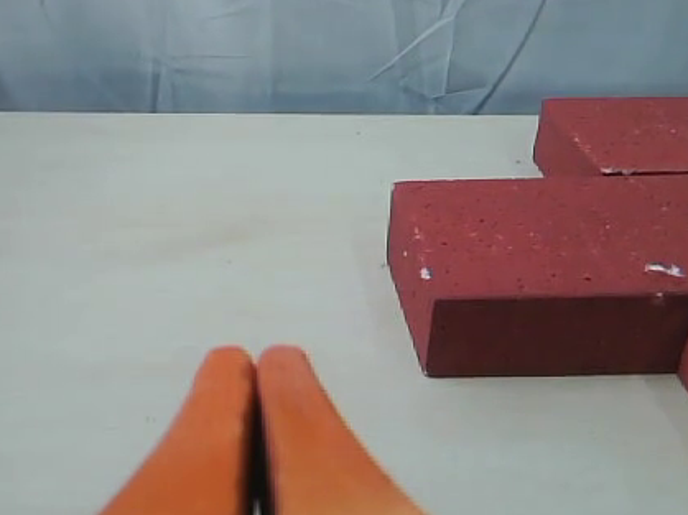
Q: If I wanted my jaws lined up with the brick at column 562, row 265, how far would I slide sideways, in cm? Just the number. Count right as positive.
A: 15.5
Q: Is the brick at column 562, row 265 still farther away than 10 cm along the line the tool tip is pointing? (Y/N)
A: Y
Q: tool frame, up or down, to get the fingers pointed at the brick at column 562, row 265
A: down
